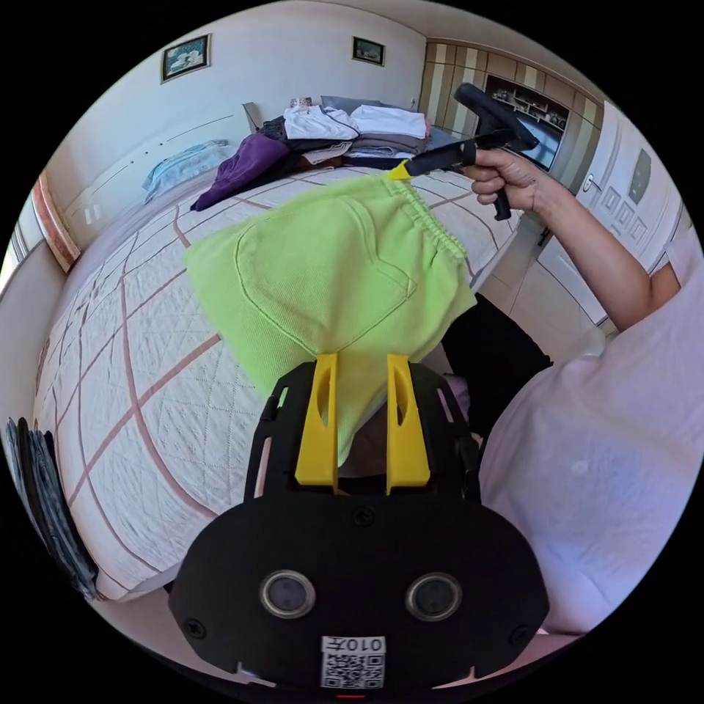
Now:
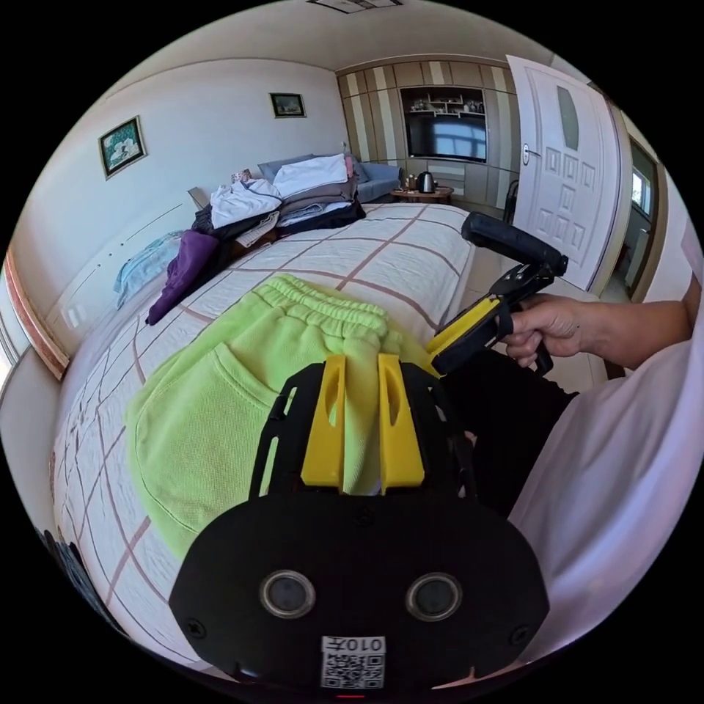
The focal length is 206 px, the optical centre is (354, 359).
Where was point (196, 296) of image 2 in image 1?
[255, 192]
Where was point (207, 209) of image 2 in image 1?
[278, 121]
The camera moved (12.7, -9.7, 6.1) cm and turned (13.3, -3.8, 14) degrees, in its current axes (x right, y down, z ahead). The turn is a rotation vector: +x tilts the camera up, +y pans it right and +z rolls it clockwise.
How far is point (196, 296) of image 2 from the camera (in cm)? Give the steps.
In image 1: (255, 192)
Lens distortion: too large to triangulate
Estimated depth ≈ 47.4 cm
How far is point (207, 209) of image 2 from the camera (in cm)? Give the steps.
In image 1: (278, 121)
Lens distortion: too large to triangulate
Estimated depth ≈ 56.2 cm
